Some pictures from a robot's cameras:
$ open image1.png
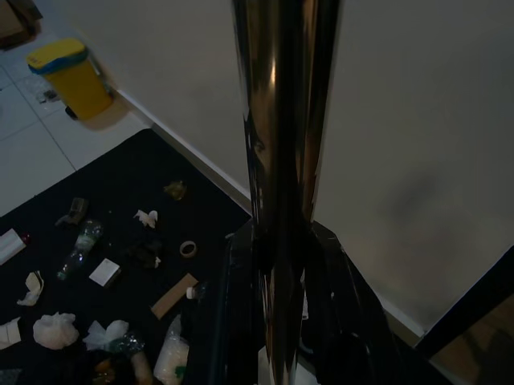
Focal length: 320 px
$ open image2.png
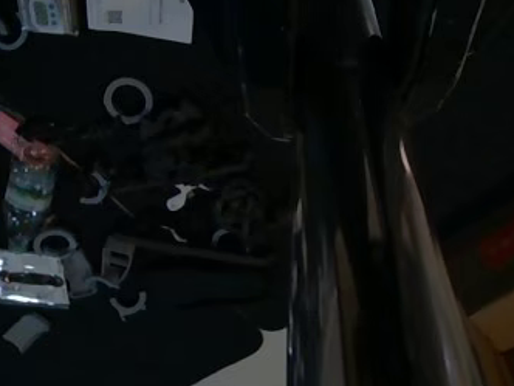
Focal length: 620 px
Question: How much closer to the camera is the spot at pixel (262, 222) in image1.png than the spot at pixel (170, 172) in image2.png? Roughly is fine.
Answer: 74 cm

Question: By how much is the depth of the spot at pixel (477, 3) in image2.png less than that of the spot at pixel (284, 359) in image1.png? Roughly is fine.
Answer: 5 cm

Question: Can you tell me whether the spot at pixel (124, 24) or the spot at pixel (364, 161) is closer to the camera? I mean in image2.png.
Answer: the spot at pixel (364, 161)

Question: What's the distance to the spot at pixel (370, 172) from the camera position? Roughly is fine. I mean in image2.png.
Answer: 7 cm

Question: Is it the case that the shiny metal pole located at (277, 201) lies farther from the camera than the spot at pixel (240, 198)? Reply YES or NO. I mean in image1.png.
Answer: NO

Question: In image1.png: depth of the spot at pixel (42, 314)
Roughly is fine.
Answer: 91 cm

